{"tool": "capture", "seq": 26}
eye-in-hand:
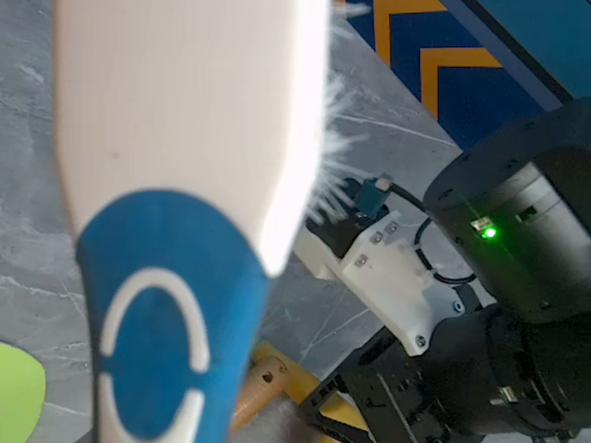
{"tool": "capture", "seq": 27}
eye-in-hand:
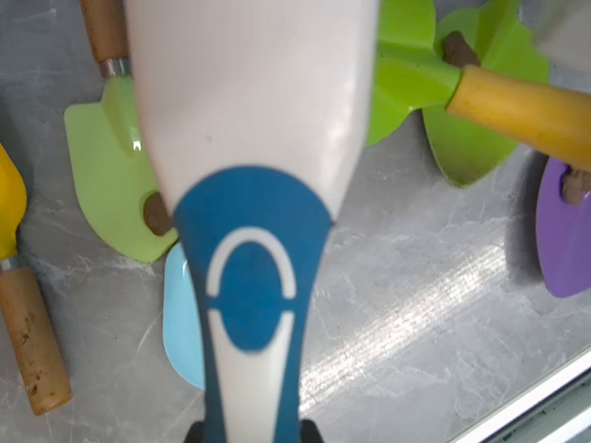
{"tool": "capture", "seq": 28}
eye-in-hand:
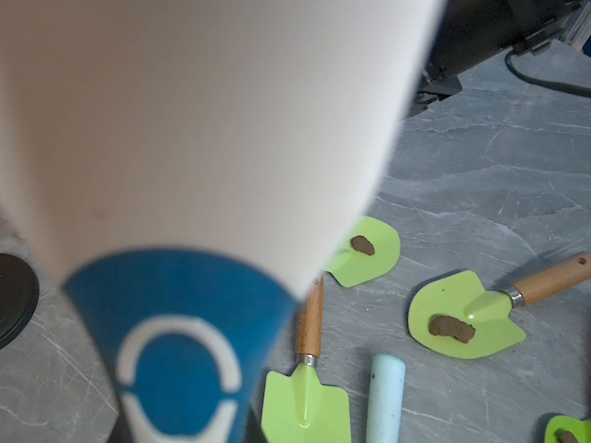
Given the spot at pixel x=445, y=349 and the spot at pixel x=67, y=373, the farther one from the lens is the spot at pixel x=445, y=349.
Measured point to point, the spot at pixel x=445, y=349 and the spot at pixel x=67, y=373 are 355 millimeters apart.
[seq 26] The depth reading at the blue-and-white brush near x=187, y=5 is 54 millimeters.
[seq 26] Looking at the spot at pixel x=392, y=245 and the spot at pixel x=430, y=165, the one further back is the spot at pixel x=430, y=165.
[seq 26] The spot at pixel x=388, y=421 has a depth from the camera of 323 millimeters.
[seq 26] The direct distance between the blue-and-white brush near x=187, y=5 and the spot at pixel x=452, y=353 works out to 289 millimeters.
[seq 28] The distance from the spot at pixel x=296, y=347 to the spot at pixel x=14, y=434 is 264 millimeters.
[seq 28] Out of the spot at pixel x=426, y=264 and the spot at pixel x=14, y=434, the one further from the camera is the spot at pixel x=426, y=264.
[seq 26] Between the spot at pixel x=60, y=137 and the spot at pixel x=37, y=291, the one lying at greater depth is the spot at pixel x=37, y=291.
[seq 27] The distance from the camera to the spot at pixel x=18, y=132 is 229 millimeters.
